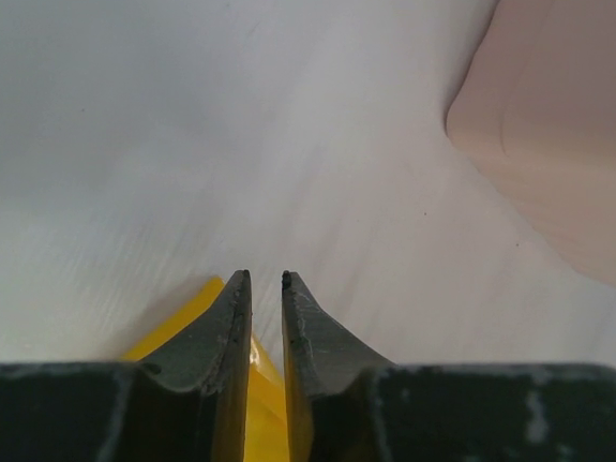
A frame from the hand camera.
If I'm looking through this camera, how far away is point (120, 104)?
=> 15.8 centimetres
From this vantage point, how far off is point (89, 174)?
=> 15.6 centimetres
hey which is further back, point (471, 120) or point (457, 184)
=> Point (457, 184)
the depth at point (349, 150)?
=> 22.9 centimetres
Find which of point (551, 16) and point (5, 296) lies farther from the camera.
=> Point (551, 16)
